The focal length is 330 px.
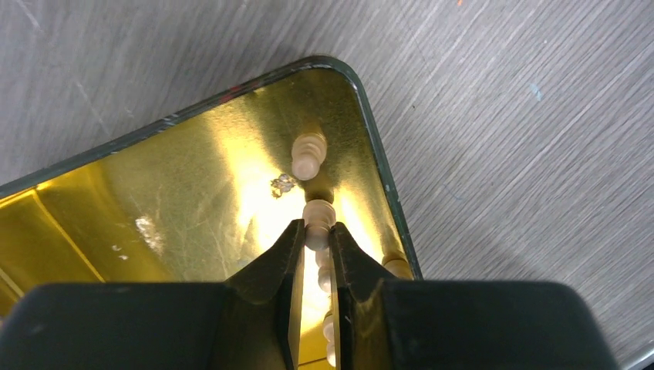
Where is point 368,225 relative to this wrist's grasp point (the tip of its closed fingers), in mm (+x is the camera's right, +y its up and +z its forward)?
(27, -1, 26)

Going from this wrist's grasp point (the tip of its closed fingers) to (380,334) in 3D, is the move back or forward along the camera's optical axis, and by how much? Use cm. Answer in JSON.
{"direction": "back", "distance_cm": 11.0}

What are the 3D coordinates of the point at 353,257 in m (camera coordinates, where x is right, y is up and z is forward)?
(0.009, -0.020, 0.098)

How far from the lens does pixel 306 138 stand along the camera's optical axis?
149 mm

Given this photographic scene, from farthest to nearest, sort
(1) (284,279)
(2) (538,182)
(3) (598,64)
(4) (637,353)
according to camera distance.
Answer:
(4) (637,353)
(2) (538,182)
(3) (598,64)
(1) (284,279)

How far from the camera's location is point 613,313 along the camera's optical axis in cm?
20.0

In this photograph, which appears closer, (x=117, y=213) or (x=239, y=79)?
(x=239, y=79)

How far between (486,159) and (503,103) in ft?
0.088

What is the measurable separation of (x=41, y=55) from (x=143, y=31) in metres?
0.049

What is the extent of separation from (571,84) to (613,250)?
0.101m

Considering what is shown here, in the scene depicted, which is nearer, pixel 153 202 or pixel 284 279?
pixel 284 279

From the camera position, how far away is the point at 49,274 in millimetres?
160

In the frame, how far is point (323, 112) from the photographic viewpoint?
0.151 meters

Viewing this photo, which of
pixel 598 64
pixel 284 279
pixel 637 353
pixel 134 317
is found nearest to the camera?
pixel 134 317

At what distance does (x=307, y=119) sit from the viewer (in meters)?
0.152

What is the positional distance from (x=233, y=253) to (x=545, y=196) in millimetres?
167

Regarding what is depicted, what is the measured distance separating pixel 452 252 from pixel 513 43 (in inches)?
4.21

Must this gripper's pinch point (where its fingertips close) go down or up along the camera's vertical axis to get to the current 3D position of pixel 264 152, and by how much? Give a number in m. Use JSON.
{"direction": "up", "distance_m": 0.036}

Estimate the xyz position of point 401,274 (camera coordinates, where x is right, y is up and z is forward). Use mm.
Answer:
(41, -44, 173)

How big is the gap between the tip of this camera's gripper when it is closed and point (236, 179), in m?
0.048

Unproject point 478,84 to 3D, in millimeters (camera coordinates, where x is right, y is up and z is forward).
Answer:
(70, 47, 148)

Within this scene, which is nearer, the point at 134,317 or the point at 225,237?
the point at 134,317

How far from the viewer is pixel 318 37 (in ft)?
0.466

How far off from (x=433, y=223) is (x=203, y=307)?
160 millimetres

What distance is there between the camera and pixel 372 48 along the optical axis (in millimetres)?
143

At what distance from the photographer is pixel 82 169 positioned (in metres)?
0.163

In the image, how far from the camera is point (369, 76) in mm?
148
